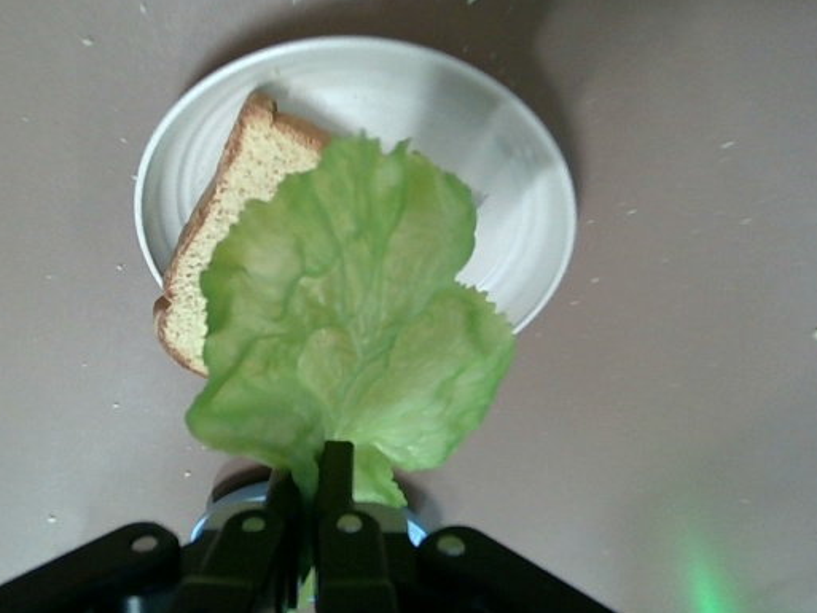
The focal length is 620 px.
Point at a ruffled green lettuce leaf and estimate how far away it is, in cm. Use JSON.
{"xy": [349, 331], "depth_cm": 16.3}
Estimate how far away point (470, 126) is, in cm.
26.3
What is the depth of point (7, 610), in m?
0.093
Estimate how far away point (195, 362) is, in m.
0.315
